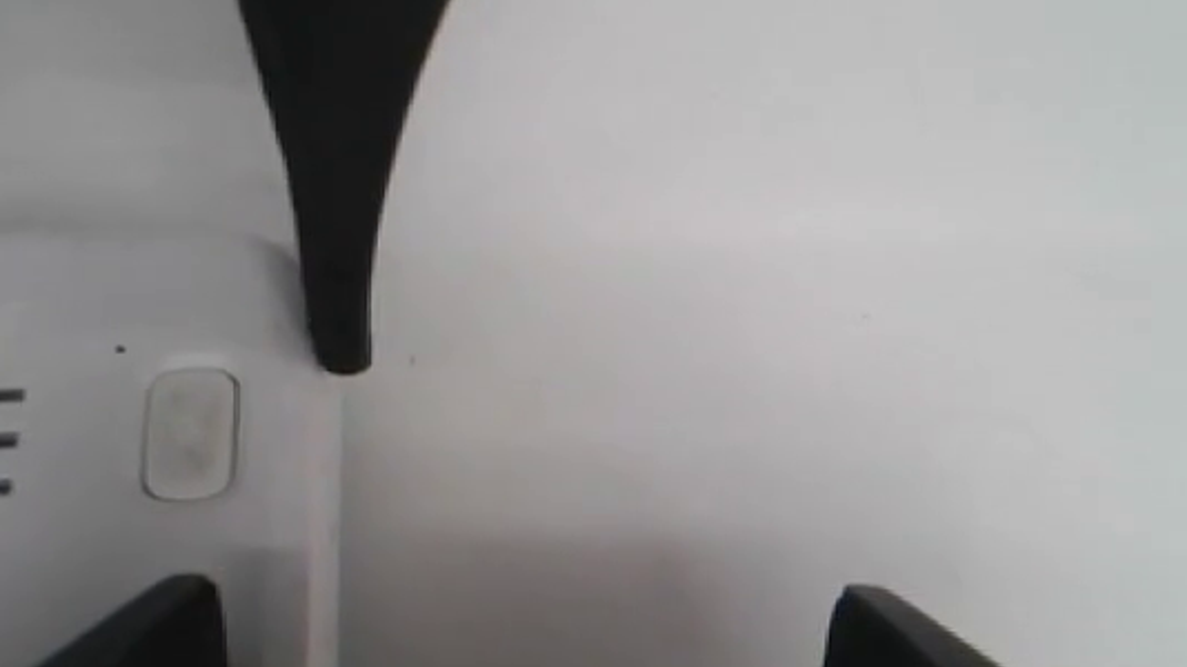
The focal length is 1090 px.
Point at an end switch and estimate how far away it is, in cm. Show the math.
Location: (190, 434)
Opposite edges: (187, 502), (193, 368)
Span in pixels = sqrt((193 - 187)**2 + (502 - 368)**2) = 134 px
Real span ~ 1.6 cm
Depth = focal length * real span / span in pixels = 1090 * 1.6 / 134 = 13.0 cm
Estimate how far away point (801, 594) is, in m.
0.148
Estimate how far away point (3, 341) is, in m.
0.134
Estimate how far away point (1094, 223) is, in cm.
16.7
